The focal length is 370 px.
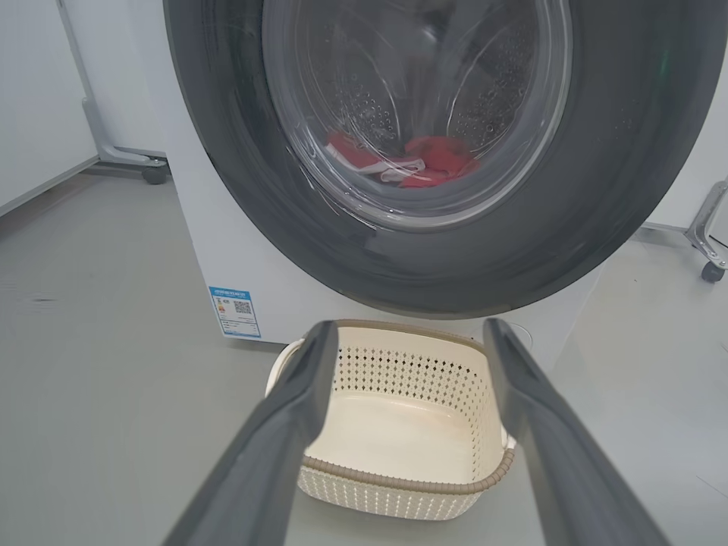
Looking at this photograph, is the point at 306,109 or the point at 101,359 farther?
the point at 101,359

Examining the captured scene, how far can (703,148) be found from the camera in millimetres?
884

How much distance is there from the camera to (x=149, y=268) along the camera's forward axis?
891 millimetres

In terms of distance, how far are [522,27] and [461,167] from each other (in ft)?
0.52

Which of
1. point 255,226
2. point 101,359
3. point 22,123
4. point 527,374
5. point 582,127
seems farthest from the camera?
point 22,123

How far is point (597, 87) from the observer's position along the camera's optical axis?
0.33m

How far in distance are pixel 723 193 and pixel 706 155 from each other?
0.496 ft

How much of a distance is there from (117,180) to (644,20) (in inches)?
56.27

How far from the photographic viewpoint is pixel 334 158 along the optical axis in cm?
48.9

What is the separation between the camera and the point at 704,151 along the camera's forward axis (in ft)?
2.92

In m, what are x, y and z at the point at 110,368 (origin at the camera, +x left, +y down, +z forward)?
(0.428, 0.164, 0.655)

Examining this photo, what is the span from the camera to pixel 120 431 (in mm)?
560

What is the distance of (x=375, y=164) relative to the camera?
0.51 m

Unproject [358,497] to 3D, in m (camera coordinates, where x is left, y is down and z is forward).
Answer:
(0.006, 0.242, 0.387)

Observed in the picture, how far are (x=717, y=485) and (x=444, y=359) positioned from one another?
0.47m

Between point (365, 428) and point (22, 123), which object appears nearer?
point (365, 428)

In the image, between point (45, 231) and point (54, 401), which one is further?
point (45, 231)

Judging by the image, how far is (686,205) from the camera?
99.0cm

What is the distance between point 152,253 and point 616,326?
1107 mm

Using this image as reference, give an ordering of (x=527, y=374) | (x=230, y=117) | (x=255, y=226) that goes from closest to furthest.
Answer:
(x=527, y=374)
(x=230, y=117)
(x=255, y=226)

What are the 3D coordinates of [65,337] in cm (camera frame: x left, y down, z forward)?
(54.2, 11.9, 71.0)

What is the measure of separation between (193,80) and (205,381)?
0.46m

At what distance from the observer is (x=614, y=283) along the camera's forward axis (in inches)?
36.12
